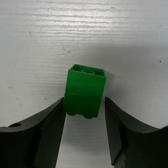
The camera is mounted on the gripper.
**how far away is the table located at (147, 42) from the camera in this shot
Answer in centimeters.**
Roughly 12.9 cm from the viewpoint.

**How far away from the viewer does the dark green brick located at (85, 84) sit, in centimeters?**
I'd say 11.3 cm.

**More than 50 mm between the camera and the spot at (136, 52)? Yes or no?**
yes

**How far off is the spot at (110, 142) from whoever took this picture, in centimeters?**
10.7 cm.

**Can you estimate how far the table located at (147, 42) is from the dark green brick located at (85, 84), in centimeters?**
Looks like 7.3 cm.

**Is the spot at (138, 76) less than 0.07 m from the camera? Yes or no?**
no

